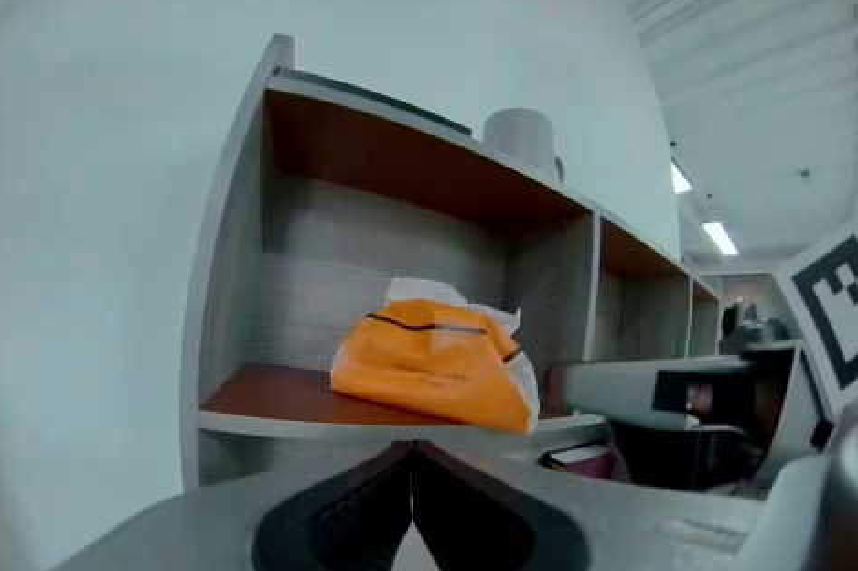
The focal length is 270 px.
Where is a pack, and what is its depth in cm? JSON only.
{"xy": [430, 366], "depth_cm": 19.8}
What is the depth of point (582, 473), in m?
0.382
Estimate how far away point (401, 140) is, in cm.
18.9
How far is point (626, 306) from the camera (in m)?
0.471
